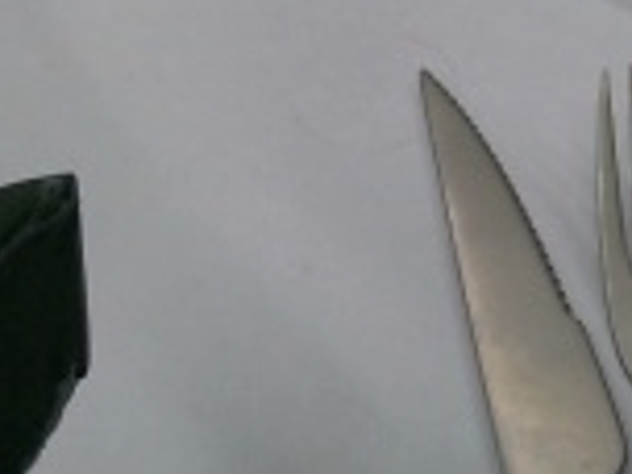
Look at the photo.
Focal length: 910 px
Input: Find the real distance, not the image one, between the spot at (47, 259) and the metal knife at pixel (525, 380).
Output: Approximately 9.9 centimetres.
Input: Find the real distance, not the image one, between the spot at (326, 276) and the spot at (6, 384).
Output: Approximately 10.5 centimetres.
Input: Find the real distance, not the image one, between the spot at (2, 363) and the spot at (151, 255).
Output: Approximately 11.3 centimetres.
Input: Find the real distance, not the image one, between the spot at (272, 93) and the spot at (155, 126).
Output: Approximately 2.8 centimetres.
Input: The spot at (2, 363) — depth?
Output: Approximately 7.7 centimetres.
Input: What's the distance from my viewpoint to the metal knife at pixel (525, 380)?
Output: Approximately 15.8 centimetres.
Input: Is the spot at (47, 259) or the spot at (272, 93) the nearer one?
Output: The spot at (47, 259).
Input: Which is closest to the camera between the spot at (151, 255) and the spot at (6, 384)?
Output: The spot at (6, 384).
